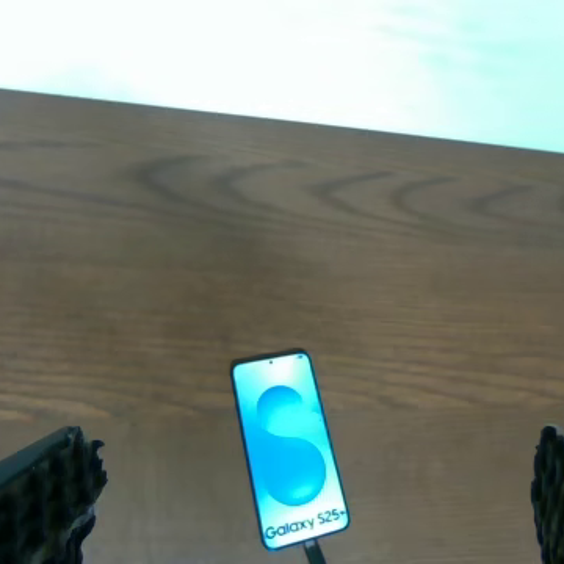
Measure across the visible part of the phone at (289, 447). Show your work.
Actual size ~ 7.3 cm
Endpoints: (246, 456), (329, 439)
Apparent size = sqrt((329 - 246)**2 + (456 - 439)**2) = 85 px
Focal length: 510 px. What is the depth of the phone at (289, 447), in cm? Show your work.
Depth = focal length * actual size / apparent size = 510 * 7.3 / 85 = 43.8 cm
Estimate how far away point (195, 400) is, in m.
0.45
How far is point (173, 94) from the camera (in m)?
0.57
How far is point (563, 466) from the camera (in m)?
0.09
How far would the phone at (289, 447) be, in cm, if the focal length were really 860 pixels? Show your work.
Depth = focal length * actual size / apparent size = 860 * 7.3 / 85 = 73.9 cm
